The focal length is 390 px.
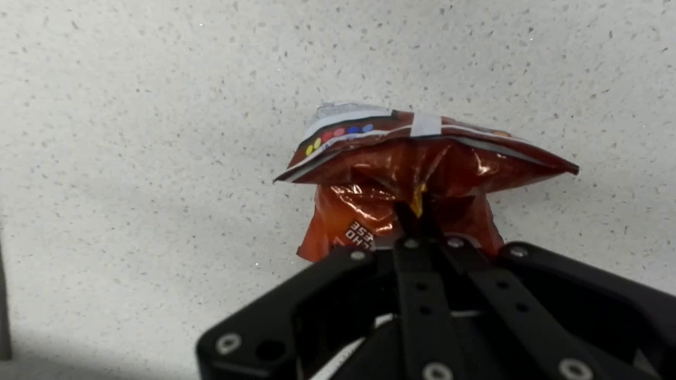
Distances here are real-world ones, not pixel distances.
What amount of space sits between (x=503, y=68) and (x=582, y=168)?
0.079 metres

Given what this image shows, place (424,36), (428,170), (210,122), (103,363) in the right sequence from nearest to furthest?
1. (428,170)
2. (424,36)
3. (210,122)
4. (103,363)

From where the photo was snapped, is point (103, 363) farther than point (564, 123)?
Yes

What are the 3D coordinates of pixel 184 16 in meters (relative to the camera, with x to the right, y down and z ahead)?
(-0.083, -0.089, 0.203)

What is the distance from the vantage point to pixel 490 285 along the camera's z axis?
0.314 ft

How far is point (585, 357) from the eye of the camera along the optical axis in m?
0.072

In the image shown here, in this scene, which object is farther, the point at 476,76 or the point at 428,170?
the point at 476,76

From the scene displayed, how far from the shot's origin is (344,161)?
0.475 ft

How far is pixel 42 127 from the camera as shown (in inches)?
9.36

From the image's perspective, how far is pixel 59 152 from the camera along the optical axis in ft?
0.802

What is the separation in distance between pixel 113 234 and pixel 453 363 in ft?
0.884

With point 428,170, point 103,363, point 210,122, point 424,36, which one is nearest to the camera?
point 428,170

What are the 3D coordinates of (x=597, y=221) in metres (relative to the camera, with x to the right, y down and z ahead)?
(0.159, 0.022, 0.240)

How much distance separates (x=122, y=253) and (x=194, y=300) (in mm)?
62

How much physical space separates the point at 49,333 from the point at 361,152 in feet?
1.108

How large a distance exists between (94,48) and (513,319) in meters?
0.241

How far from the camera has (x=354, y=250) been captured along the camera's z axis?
0.121m

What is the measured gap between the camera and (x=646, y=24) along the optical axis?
0.189m

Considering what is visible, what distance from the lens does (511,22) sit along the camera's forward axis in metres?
0.193

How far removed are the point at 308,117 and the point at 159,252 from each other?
0.150 meters

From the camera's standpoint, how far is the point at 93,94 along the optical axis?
22.6 cm

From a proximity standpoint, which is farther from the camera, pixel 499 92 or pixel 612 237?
pixel 612 237

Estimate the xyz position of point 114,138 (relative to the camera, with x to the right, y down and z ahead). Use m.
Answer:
(-0.140, -0.029, 0.237)
